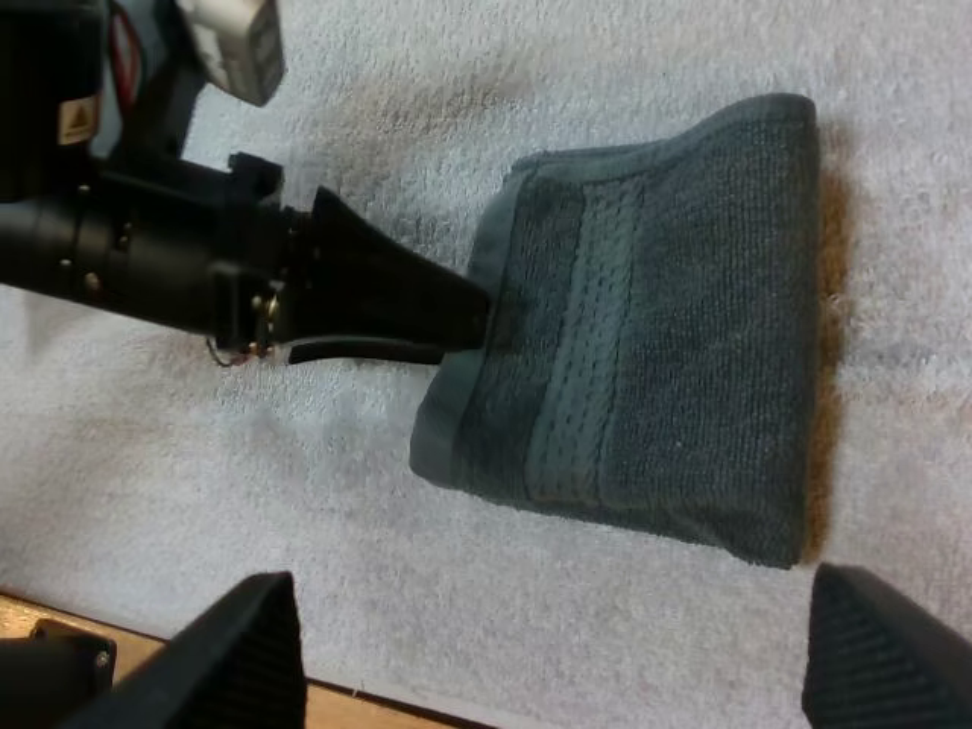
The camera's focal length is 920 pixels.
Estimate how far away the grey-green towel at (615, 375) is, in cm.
35.4
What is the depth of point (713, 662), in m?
0.32
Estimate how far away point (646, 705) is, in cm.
33.5
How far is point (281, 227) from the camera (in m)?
0.28
